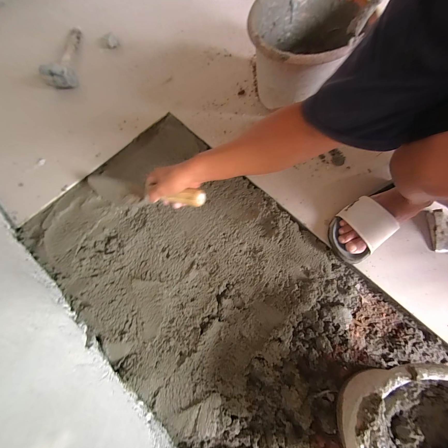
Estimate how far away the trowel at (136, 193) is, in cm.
44.4
